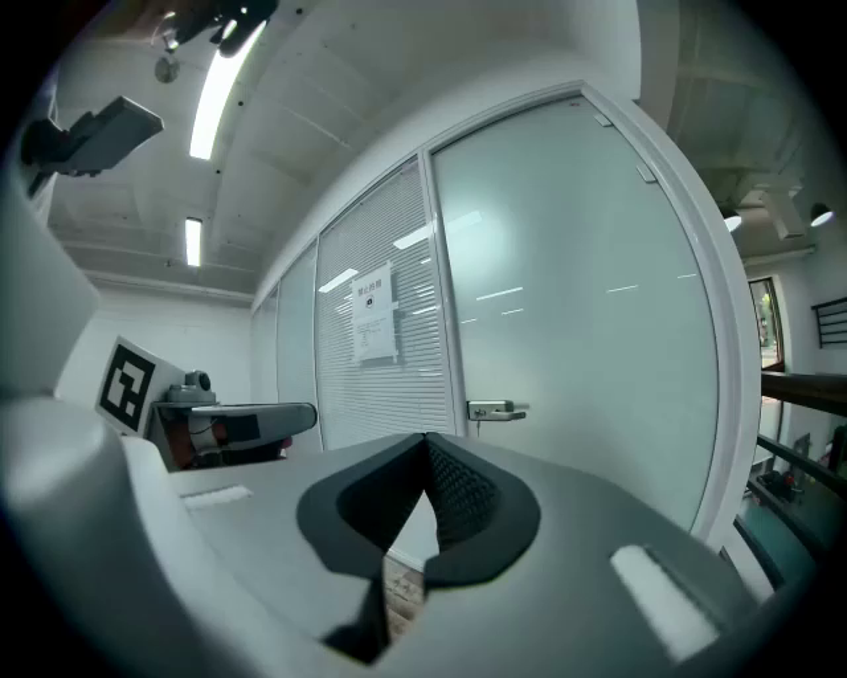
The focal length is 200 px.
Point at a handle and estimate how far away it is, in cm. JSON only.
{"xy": [494, 415], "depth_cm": 65.1}
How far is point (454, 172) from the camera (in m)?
0.803
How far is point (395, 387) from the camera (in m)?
0.898
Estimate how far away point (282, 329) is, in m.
1.969
